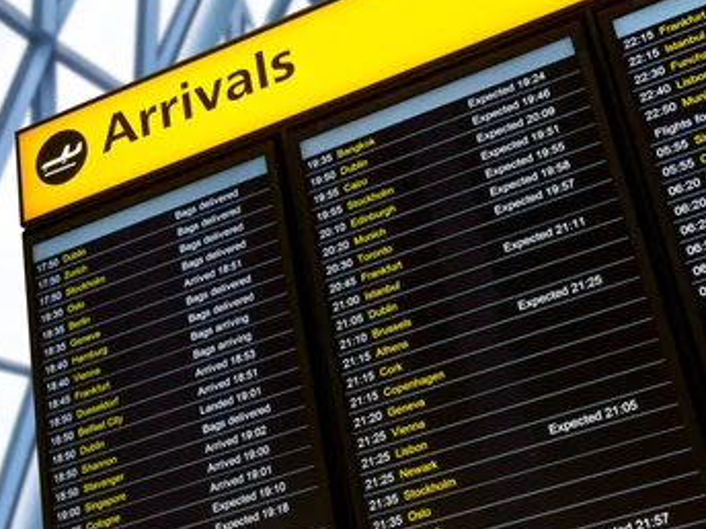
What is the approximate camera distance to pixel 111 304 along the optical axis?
11.5 feet

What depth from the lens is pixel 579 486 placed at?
8.93ft

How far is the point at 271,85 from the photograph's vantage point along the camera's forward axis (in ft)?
11.5

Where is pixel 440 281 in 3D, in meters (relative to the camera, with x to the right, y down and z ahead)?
(0.22, 0.04, 3.05)

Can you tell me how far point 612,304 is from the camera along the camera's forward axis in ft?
9.28

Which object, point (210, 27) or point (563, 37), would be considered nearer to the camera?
point (563, 37)

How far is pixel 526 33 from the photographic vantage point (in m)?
3.16

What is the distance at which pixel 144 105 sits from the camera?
370cm

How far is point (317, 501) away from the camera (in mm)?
3004

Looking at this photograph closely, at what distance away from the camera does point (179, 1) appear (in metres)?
19.2

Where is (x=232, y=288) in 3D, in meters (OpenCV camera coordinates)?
(-0.33, 0.07, 3.34)

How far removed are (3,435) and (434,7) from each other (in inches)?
515

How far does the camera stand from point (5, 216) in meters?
14.4

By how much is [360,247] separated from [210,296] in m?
0.48

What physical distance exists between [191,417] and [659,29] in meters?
1.58

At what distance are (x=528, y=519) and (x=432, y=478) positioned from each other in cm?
26

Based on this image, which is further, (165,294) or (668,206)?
(165,294)

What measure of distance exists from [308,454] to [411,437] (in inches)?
11.1

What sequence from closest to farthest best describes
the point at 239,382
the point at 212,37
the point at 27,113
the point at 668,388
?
the point at 668,388 → the point at 239,382 → the point at 27,113 → the point at 212,37

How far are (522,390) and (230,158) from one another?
115 cm

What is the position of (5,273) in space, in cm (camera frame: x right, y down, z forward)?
(-426, 11, 1461)

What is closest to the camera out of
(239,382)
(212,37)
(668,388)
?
(668,388)

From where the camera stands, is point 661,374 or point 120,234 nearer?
point 661,374
